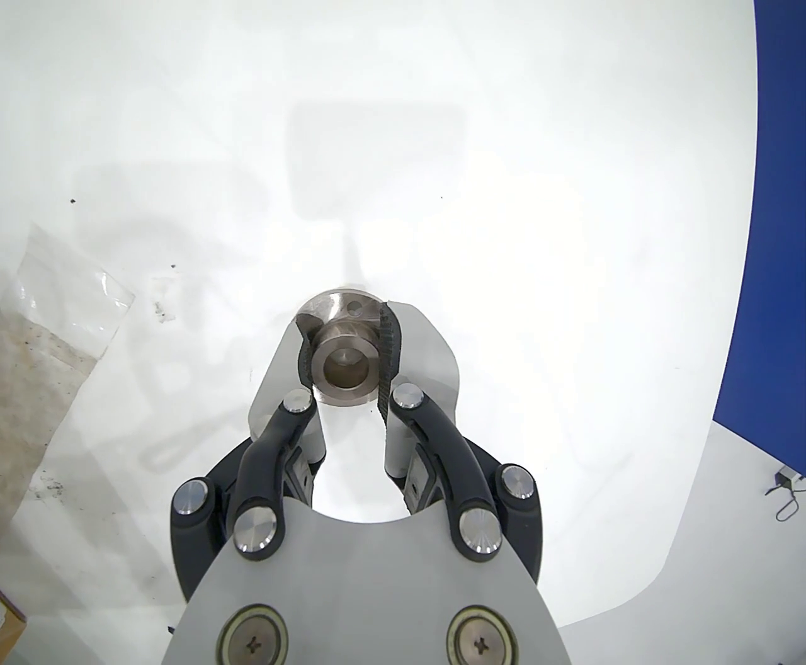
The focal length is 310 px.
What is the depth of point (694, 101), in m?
0.120
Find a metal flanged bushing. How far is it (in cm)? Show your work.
Pixel: (340, 322)
Opposite edges: (336, 405), (339, 289)
Size in the image = √((339 − 336)² + (405 − 289)²) = 116 px
Actual size ≈ 4.9 cm
Depth = focal length × actual size / size in the image = 310 × 4.9 / 116 = 13.1 cm
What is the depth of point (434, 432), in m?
0.078
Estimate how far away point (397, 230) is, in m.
0.127
